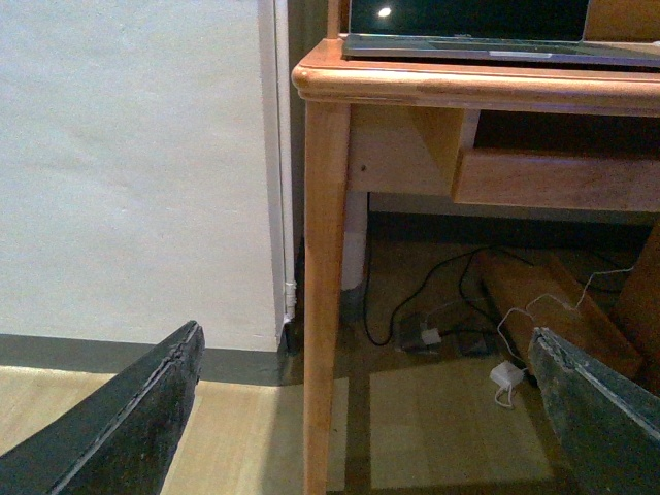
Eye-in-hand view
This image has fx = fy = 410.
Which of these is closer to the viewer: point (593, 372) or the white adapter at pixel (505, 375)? point (593, 372)
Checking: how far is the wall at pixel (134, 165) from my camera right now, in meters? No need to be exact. 0.69 meters
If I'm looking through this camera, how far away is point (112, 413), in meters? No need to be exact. 0.07 meters
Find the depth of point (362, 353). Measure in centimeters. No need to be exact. 108 centimeters
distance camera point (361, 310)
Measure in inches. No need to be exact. 46 inches
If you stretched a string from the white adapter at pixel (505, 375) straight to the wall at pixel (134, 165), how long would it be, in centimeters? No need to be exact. 94 centimeters
